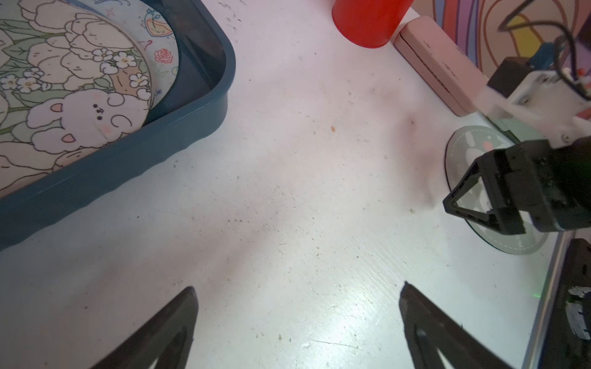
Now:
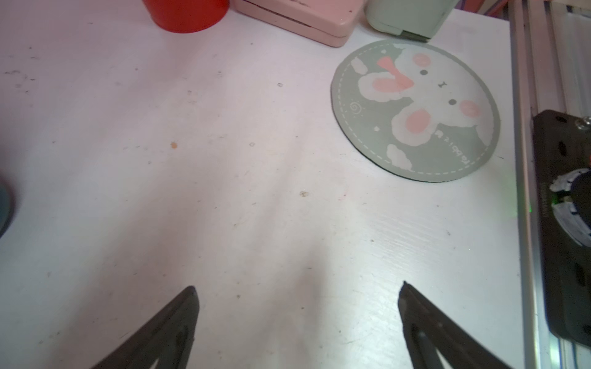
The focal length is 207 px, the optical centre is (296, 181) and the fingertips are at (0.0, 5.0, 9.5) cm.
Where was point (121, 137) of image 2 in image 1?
[297, 102]
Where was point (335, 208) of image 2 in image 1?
[430, 232]
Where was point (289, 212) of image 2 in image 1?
[400, 219]
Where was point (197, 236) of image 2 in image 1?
[338, 202]
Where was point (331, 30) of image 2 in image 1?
[463, 104]
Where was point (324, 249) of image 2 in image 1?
[416, 255]
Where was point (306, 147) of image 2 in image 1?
[421, 179]
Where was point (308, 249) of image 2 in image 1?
[406, 249]
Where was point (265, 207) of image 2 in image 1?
[386, 206]
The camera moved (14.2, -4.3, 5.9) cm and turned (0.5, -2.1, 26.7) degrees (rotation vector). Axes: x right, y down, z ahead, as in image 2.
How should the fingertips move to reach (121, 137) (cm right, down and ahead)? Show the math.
Match in image 1: (297, 102)
Lens distortion: small
Corrected for the turn = (297, 102) rotated by (-0.5, 2.1, -26.7) degrees = (269, 110)
Parallax in x = 269 - 121 = 148 px
Pixels from centre = 269 - 296 = -27 px
Depth = (focal length * move right - pixels from centre * move ahead) / parallax = (207 * 14.2 - (-27) * 5.9) / 148 = (2939.4 - (-159.3)) / 148 = 3098.7 / 148 = 20.9 cm
Right of the camera ≈ -17.7 cm
Down from the camera ≈ -4.2 cm
Offset = (right, down, depth) - fingertips = (-17.7, -4.2, 20.9) - (0.0, 5.0, 9.5) = (-17.7, -9.2, 11.4) cm
Would closing now pinch that exact spot? no
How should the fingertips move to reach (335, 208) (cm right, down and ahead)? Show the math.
Match in image 1: (430, 232)
Lens distortion: small
Corrected for the turn = (430, 232) rotated by (-0.5, 2.1, -26.7) degrees = (450, 166)
Parallax in x = 450 - 335 = 115 px
Pixels from centre = 450 - 296 = 154 px
Depth = (focal length * move right - pixels from centre * move ahead) / parallax = (207 * 14.2 - 154 * 5.9) / 115 = (2939.4 - 908.6) / 115 = 2030.8 / 115 = 17.7 cm
Right of the camera = (x - centre x) * depth / focal length = (335 - 296) * 17.7 / 207 = 3.3 cm
Down from the camera = (y - centre y) * depth / focal length = (208 - 181) * 17.7 / 207 = 2.3 cm
Offset = (right, down, depth) - fingertips = (3.3, 2.3, 17.7) - (0.0, 5.0, 9.5) = (3.3, -2.7, 8.2) cm
Would closing now pinch that exact spot? no
